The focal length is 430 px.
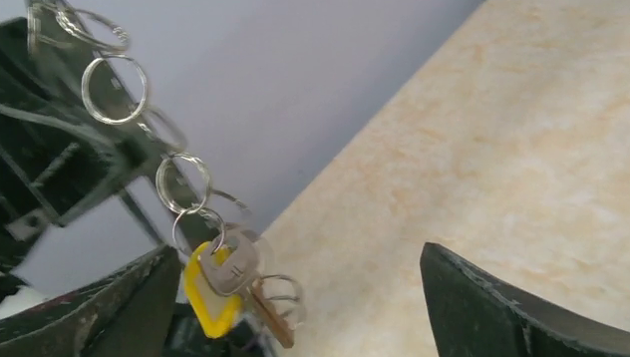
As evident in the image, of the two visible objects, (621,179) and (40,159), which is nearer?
(40,159)

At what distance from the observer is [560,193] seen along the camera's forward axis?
448 mm

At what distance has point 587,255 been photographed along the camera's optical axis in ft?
1.278

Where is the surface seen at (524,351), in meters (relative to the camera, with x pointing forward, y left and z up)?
(0.079, -0.039, -0.032)

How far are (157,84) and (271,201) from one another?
287mm

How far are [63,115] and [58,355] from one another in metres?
0.137

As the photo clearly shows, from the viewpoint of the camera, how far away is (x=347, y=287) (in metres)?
0.554

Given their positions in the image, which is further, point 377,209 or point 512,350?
point 377,209

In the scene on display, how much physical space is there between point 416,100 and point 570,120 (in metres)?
0.275

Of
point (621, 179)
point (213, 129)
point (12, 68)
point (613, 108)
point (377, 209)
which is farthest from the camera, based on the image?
point (213, 129)

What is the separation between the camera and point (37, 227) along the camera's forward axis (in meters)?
0.221

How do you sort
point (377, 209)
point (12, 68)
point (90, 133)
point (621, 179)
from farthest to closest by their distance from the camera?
point (377, 209)
point (621, 179)
point (12, 68)
point (90, 133)

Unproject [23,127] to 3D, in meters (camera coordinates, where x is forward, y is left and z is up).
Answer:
(0.206, 0.141, 0.025)

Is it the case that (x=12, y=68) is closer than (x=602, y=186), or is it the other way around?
(x=12, y=68)

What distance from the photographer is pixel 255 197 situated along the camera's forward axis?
79.7 cm

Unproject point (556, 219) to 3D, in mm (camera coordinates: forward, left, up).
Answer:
(431, -243, -42)

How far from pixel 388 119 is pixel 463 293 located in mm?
662

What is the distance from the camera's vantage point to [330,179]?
743 mm

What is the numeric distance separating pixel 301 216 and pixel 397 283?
258 mm

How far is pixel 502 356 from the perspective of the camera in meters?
0.088

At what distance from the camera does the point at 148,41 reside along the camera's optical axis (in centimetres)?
65.2

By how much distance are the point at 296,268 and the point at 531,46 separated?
477mm

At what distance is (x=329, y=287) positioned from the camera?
574 mm
